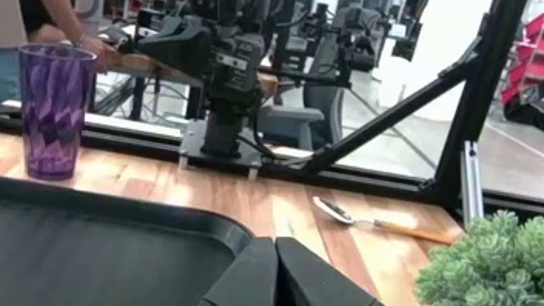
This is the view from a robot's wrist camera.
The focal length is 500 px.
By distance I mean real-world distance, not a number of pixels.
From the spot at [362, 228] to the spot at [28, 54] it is 47.1 centimetres.
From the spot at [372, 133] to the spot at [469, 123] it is 14.7 centimetres.
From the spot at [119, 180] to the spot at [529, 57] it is 606.0 centimetres.
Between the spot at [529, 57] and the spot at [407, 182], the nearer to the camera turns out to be the spot at [407, 182].
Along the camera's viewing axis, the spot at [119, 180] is 65.4 centimetres out.
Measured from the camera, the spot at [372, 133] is 77.4 centimetres away.
